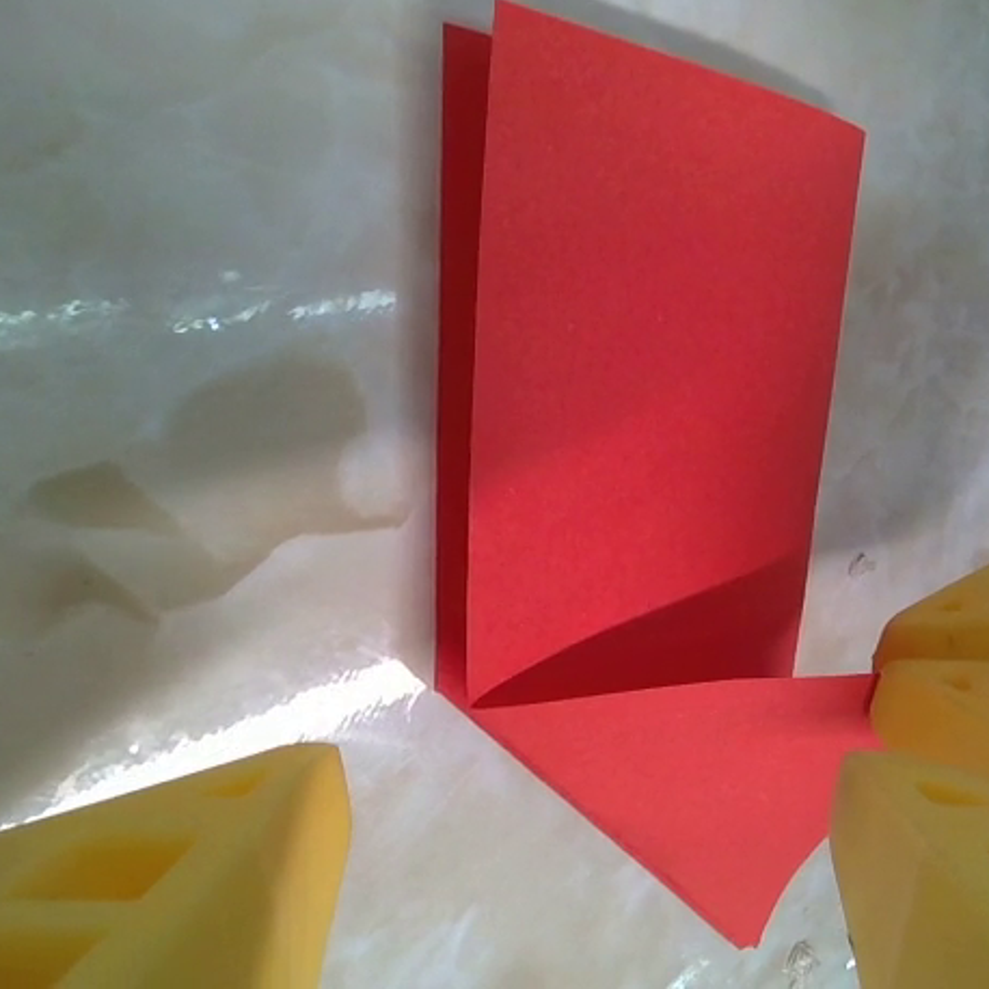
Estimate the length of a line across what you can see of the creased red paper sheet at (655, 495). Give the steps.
Actual size ≈ 15.6 cm
Edges: (655, 52), (655, 873)
Size in pixels = 873 - 52 = 821 px
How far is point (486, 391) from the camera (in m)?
0.127
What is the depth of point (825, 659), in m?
0.217
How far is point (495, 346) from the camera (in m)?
0.126
